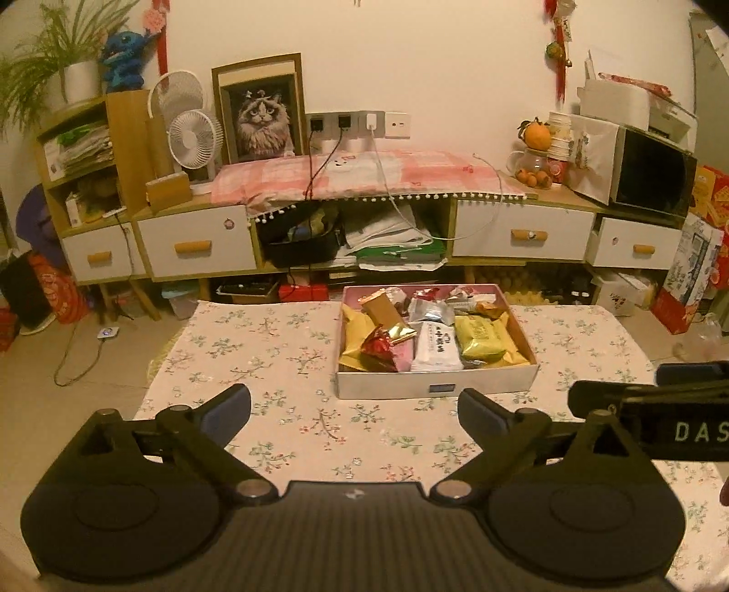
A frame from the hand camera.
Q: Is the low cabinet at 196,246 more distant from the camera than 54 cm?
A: yes
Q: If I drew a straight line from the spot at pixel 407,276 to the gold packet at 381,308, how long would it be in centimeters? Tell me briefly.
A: Roughly 52.9 cm.
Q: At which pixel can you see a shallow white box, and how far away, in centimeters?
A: 438,386, 38.8 cm
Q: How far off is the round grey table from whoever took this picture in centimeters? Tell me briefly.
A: I'd need a view that shows the round grey table, and this one doesn't.
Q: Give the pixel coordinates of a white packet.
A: 435,347
